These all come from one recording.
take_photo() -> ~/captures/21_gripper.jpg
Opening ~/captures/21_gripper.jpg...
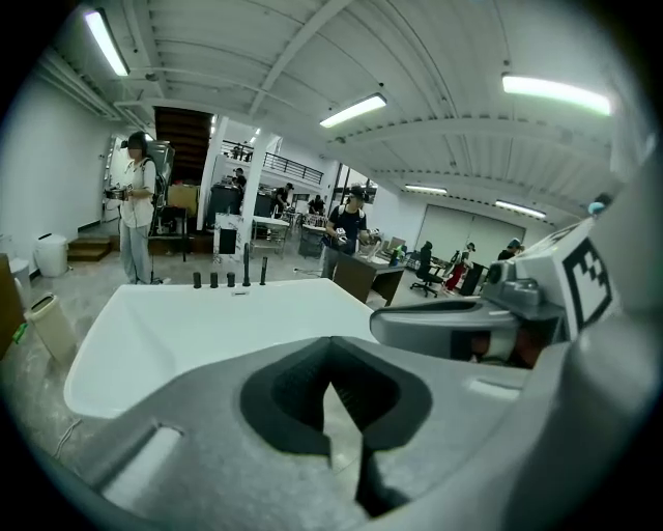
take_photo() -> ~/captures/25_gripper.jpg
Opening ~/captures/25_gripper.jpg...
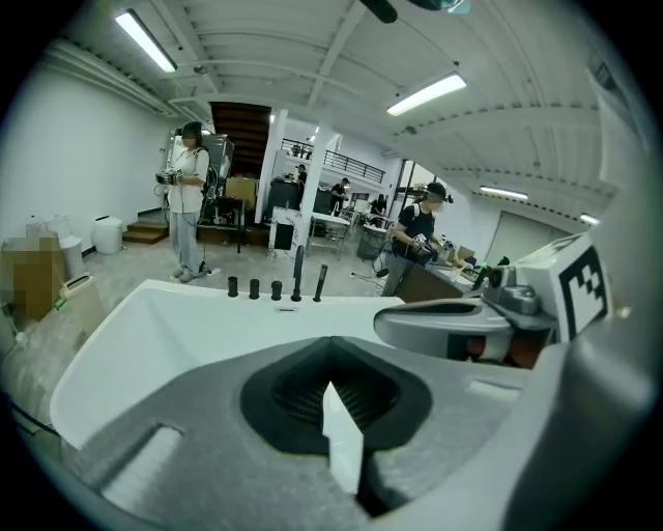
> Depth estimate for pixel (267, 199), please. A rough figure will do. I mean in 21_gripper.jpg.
Approx. 3.2 m.
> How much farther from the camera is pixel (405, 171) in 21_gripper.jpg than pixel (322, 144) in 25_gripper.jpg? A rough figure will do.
1.3 m.
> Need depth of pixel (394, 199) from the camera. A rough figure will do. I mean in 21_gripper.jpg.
Approx. 5.7 m.
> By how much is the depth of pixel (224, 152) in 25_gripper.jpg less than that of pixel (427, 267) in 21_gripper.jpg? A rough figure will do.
1.0 m.
